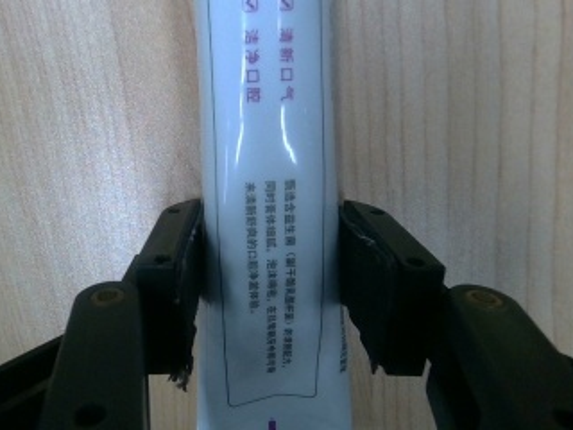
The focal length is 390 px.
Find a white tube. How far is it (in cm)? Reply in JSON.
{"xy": [273, 380], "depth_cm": 8.4}
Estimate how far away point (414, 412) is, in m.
0.120
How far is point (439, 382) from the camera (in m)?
0.068
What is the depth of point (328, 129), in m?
0.079
